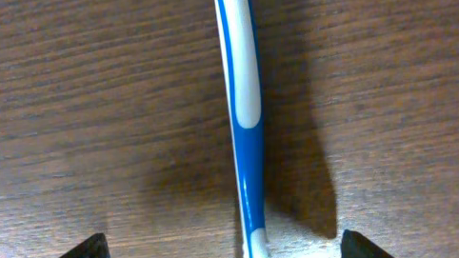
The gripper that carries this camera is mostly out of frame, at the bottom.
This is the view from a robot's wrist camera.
what's the side-to-side gap from the fingers to the toothbrush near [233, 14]
Answer in m.
0.004 m right
In the approach direction, what's the distance between the fingertips and the toothbrush, in m?
0.016 m
Need the vertical delta between the gripper's pointing axis and the toothbrush in end-effector coordinates.
A. 0.067 m up
B. 0.067 m down
A
